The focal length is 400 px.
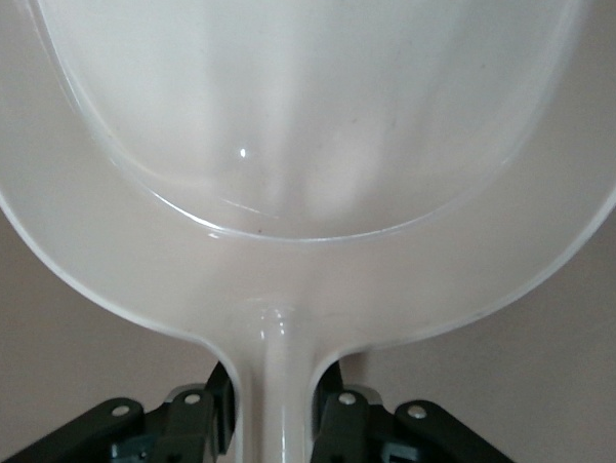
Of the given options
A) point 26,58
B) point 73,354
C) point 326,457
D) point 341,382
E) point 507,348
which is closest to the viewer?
point 326,457

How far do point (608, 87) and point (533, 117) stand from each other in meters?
0.03

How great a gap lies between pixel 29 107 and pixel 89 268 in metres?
0.07

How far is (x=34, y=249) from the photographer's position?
137 millimetres

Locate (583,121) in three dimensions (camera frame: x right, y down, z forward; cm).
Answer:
(9.8, -3.9, 14.1)

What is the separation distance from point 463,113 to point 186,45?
0.390 feet

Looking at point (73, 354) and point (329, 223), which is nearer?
point (329, 223)

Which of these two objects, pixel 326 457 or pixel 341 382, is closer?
pixel 326 457

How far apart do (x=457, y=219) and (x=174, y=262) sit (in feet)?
0.40

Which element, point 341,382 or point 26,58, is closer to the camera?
point 341,382

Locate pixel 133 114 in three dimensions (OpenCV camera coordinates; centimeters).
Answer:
(-7.7, -5.2, 17.5)

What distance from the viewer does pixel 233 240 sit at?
187mm

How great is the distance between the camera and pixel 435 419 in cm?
10.6

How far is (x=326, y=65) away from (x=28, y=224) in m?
0.13

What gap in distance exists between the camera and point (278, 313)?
159 mm

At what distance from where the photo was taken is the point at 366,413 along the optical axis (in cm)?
11.2

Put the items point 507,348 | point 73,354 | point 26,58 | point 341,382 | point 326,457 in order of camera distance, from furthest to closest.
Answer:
point 73,354, point 507,348, point 26,58, point 341,382, point 326,457

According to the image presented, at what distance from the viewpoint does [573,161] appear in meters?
0.14

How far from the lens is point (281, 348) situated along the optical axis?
14.7cm

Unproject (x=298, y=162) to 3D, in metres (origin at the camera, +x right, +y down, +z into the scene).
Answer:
(-0.004, -0.031, 0.179)

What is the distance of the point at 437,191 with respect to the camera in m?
0.18

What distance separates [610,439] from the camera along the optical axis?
0.659ft

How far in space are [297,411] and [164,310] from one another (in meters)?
0.06
